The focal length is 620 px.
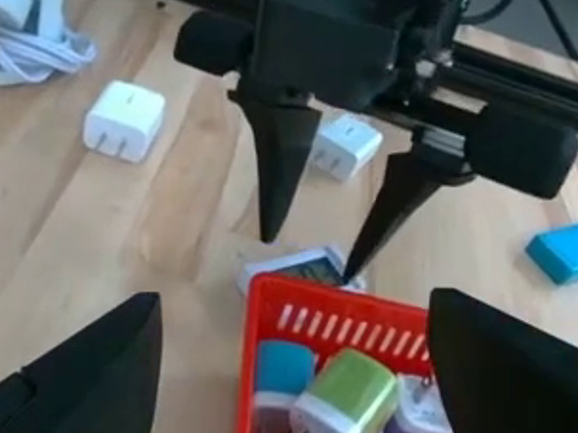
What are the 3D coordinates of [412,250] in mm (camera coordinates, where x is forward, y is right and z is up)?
(408, 79, -22)

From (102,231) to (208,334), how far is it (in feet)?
0.279

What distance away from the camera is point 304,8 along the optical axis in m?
0.212

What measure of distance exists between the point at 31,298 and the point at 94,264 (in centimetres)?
3.8

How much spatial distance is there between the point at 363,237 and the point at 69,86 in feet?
0.818

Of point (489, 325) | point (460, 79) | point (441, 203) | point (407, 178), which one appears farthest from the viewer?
point (460, 79)

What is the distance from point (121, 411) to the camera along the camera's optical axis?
82 mm

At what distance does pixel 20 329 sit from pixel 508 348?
25.2cm

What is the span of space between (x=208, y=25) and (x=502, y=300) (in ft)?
0.812

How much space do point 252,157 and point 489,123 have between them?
0.684 feet

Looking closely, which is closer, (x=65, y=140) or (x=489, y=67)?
(x=65, y=140)

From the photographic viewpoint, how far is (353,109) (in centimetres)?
22.3

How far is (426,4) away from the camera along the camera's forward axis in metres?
0.239

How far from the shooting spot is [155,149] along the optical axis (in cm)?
40.3

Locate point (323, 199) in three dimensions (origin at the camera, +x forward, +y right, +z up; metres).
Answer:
(0.421, 0.022, 0.012)

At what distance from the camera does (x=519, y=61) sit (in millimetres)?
684

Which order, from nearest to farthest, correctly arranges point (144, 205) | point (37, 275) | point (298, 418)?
point (298, 418) → point (37, 275) → point (144, 205)

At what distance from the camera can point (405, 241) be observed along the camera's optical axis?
16.29 inches

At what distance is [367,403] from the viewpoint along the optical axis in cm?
23.7

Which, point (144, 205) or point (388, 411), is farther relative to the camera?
point (144, 205)

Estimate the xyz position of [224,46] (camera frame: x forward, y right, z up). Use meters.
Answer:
(0.289, -0.031, 0.079)

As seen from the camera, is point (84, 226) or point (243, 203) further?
point (243, 203)

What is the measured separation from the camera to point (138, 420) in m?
0.089
